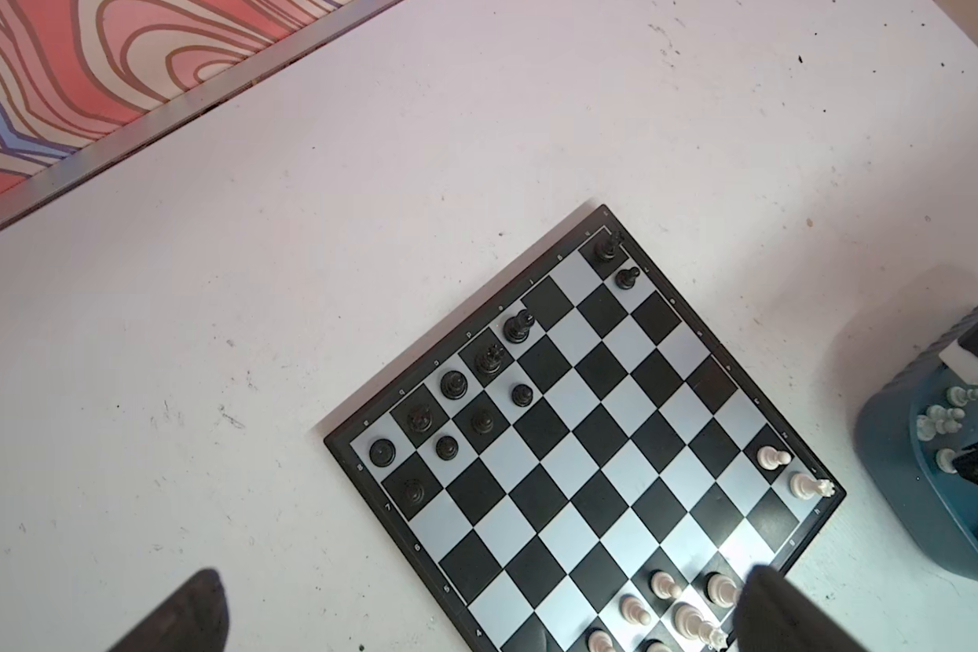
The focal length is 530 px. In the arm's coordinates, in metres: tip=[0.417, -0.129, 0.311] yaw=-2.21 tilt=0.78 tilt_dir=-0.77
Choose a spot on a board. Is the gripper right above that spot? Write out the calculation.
Board: pixel (584, 486)
Going straight down, the gripper lands at: (421, 517)
Gap right in the image: about 0.117 m
Gap up in the image: about 0.017 m
Image right, in the arm's axes = (cos(yaw), sin(yaw)) = (cos(-2.21), sin(-2.21)) = (-0.597, -0.803)
Image up, in the arm's axes = (-sin(yaw), cos(yaw)) = (0.803, -0.597)
Move = gap right * image right + gap up * image up = 0.117 * (-0.597, -0.803) + 0.017 * (0.803, -0.597) = (-0.056, -0.104) m
Goal = tip + move = (0.417, -0.129) + (-0.056, -0.104) = (0.361, -0.233) m
Distance to move = sqrt((-0.056)^2 + (-0.104)^2) = 0.118 m
Lined up (within 0.02 m)? 0.118 >= 0.02, so no
